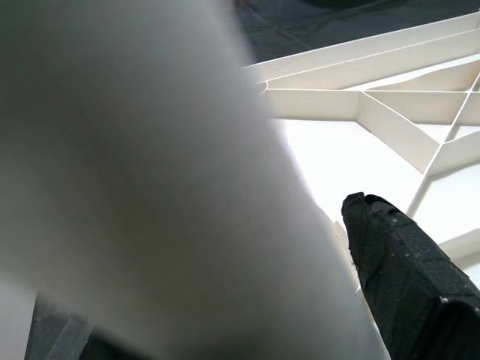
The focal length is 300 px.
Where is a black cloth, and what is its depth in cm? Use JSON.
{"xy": [424, 303], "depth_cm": 5.9}
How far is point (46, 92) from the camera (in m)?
0.060
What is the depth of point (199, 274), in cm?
5.5
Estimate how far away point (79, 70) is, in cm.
6.1
